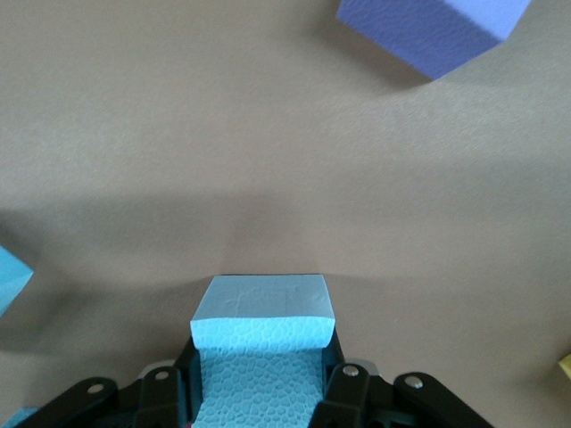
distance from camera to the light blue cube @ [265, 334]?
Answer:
0.128 meters.
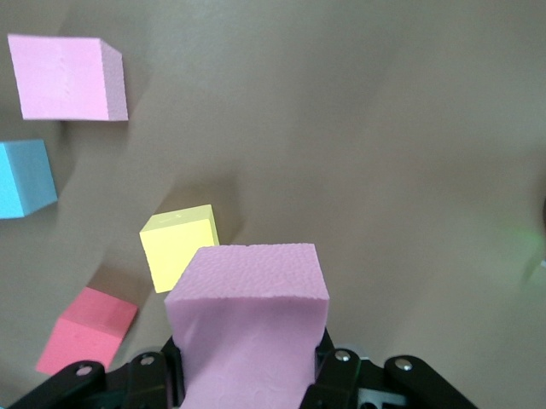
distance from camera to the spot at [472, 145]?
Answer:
0.383 meters.
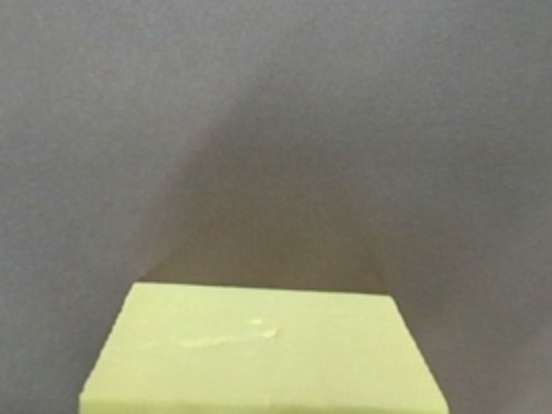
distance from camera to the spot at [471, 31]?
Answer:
0.175 meters.
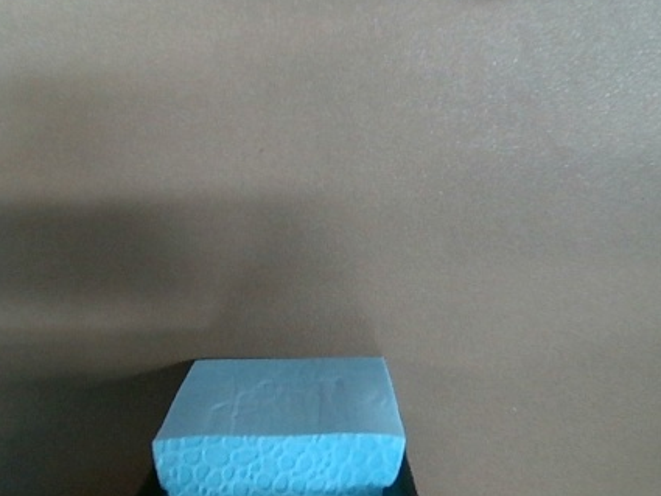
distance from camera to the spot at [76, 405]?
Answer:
0.191 meters.
